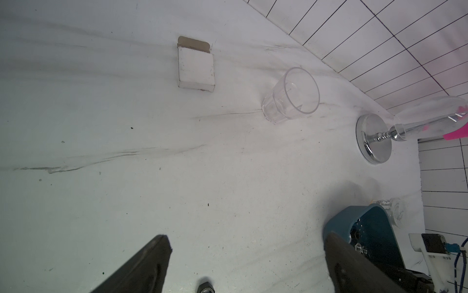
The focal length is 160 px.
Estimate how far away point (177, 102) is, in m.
0.28
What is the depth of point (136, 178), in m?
0.24
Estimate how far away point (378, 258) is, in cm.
39.6
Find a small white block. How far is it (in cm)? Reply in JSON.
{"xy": [195, 61], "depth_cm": 28.8}
